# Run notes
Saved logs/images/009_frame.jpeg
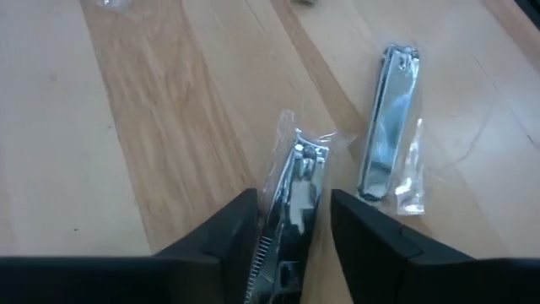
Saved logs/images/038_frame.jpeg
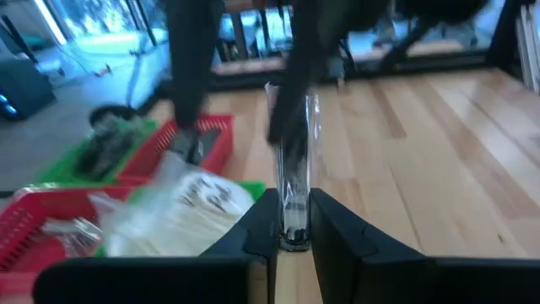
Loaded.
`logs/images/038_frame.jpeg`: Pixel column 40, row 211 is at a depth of 34.2 centimeters.
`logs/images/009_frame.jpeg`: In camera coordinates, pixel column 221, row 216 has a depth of 7.8 centimeters.
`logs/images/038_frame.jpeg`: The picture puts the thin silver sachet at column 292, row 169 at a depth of 10.3 centimeters.
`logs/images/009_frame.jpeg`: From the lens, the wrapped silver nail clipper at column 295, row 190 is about 9.1 centimeters away.
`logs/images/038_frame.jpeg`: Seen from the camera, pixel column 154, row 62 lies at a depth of 362.5 centimeters.
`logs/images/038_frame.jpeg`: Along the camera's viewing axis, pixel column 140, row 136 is 40.3 centimeters out.
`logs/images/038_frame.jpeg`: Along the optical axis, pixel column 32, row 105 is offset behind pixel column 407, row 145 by 257.7 centimeters.
